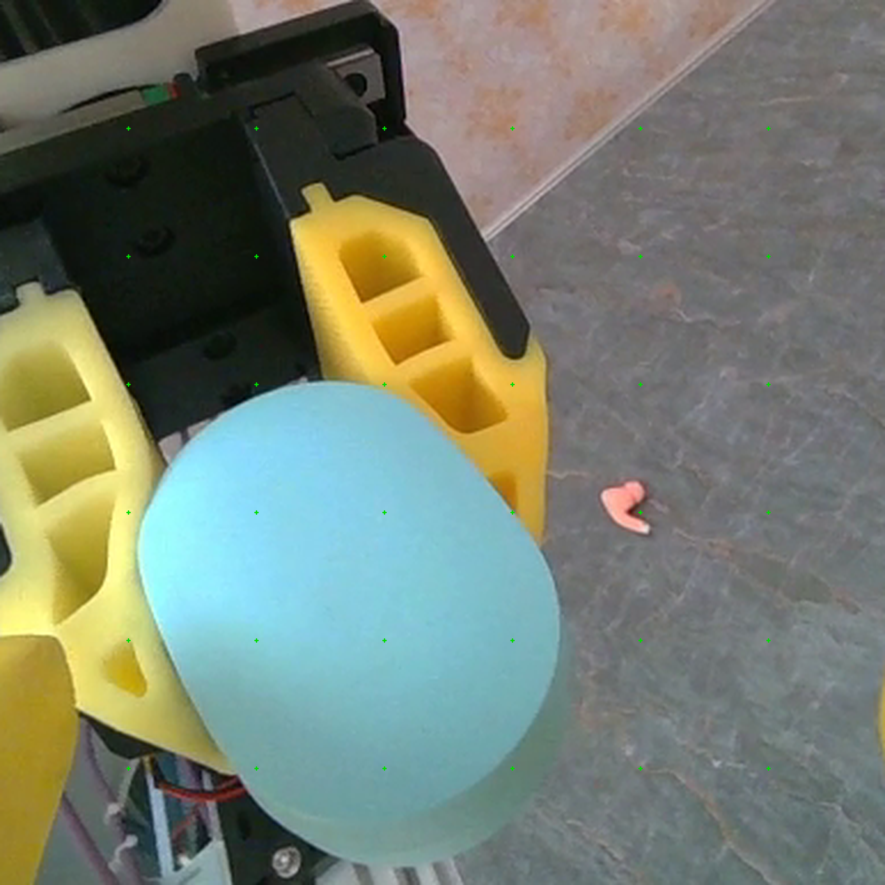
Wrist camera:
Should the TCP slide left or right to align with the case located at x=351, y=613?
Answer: left
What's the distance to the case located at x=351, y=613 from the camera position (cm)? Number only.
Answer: 9.3
